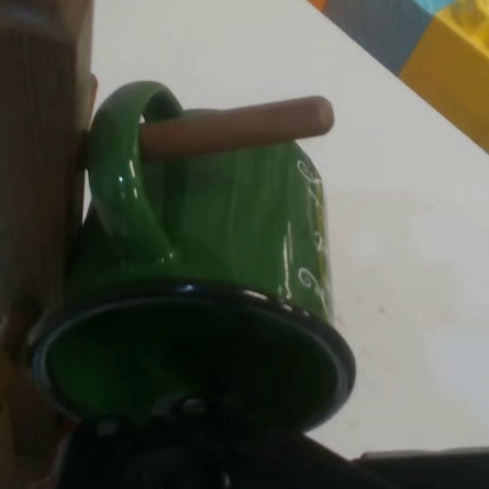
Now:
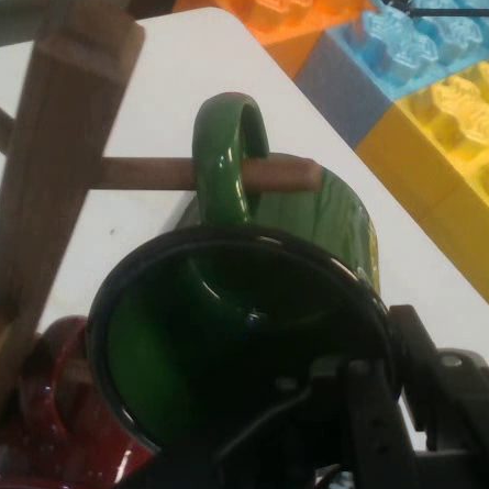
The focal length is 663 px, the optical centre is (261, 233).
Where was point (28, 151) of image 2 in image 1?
out of view
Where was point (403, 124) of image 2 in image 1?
[448, 37]
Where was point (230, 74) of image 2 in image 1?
[251, 15]
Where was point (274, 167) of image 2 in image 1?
[271, 112]
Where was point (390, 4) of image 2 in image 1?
out of view
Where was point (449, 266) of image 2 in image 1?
out of view
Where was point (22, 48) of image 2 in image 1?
hidden
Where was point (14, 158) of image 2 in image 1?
out of view
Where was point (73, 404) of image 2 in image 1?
hidden
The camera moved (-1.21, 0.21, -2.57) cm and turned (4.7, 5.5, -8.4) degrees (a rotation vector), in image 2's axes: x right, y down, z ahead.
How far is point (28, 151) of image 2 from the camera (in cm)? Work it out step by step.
In image 1: out of view, so can't triangulate
Estimated depth ≈ 17.0 cm
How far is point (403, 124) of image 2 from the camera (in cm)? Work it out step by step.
In image 1: (448, 37)
Lens distortion: small
Corrected for the turn = (448, 37) rotated by (-4.7, -5.5, 8.4) degrees = (400, 122)
Disparity in x = 400 − 403 = -3 px, too small to triangulate
Estimated depth ≈ 94.2 cm
